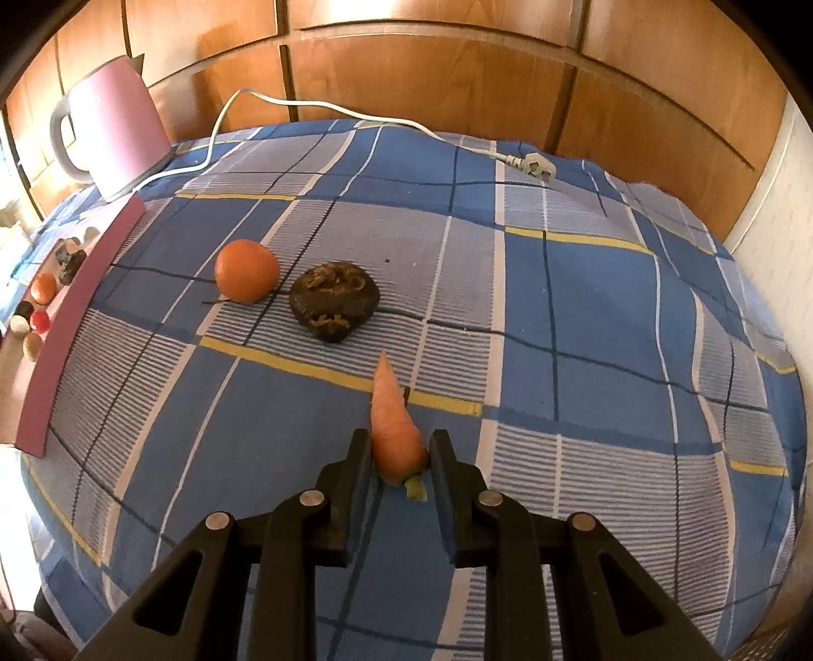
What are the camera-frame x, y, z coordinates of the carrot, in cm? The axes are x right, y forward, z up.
[0.0, 11.6, -3.8]
